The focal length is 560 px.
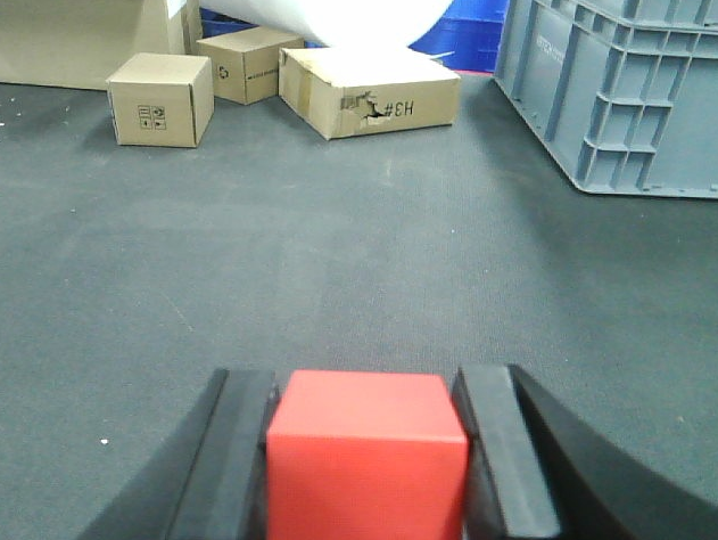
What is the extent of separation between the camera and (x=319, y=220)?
2.201 feet

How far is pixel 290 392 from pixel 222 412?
0.047ft

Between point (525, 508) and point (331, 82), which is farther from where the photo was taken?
point (331, 82)

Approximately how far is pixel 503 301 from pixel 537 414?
1.585 ft

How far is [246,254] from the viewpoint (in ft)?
1.975

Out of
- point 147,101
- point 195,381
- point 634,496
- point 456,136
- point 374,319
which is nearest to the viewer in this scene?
point 634,496

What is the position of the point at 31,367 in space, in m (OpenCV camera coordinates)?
(-0.261, 0.077, 0.454)

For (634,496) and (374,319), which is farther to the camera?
(374,319)

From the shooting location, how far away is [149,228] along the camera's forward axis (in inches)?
24.99

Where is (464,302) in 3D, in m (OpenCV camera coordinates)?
(0.104, 0.032, 0.555)

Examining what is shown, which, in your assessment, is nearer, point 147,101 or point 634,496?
point 634,496

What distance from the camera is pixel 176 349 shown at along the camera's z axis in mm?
480

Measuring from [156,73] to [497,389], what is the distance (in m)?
0.821

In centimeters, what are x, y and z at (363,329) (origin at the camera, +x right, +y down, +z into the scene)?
(0.4, 5.5, 51.5)

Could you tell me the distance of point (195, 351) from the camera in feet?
1.572

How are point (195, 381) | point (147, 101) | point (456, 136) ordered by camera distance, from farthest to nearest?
point (456, 136) > point (147, 101) > point (195, 381)

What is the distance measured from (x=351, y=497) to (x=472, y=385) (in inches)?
1.10

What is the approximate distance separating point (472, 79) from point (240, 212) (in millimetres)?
720

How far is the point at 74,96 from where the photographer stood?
3.167 ft

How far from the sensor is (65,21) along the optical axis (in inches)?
36.56

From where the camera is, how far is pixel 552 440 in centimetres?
8.4

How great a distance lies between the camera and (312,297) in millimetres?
549

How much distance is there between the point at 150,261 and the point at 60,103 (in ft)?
1.714
